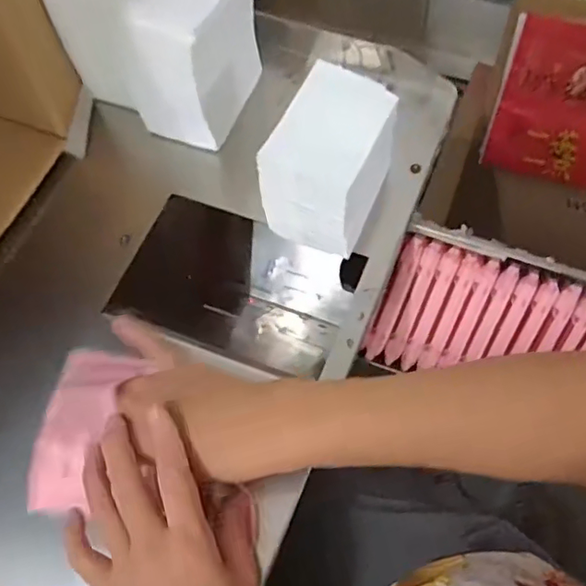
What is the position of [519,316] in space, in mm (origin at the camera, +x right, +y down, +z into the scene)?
(195, 22, 473)

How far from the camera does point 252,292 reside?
24.66 inches

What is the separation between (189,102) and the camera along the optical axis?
46.3 cm

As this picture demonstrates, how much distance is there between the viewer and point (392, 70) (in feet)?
1.753

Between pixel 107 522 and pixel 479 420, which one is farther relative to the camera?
pixel 479 420

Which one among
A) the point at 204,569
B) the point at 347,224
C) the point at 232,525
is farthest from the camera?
the point at 347,224

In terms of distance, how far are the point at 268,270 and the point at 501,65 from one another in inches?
11.82

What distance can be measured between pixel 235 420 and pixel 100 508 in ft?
0.314

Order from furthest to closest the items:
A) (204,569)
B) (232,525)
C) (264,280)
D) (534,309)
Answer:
(264,280) > (534,309) > (232,525) > (204,569)

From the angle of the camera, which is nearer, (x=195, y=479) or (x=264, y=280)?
(x=195, y=479)

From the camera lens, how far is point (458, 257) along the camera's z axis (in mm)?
483

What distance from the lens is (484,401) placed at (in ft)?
1.182

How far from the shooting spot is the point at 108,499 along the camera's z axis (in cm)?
33.0

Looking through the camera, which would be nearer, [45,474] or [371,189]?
[45,474]

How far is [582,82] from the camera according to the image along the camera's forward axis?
0.516 m

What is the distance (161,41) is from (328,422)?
11.53 inches

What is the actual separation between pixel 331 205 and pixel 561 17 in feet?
0.881

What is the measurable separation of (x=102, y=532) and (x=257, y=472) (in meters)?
0.098

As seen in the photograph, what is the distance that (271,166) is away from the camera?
15.97 inches

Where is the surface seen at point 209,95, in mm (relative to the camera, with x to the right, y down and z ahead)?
(-64, -152, 479)

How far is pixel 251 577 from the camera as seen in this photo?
0.325m

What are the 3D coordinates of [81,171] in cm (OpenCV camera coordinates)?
(-18.7, -10.4, 54.2)

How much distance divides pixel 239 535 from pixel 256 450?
54mm
